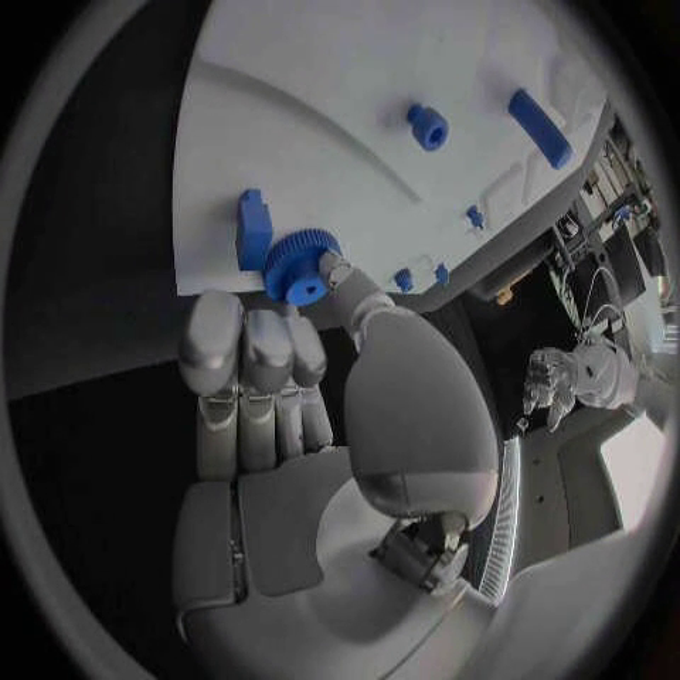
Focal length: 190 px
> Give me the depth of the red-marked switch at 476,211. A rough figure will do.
No red-marked switch visible
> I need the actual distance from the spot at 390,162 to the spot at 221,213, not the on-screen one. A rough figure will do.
9 centimeters
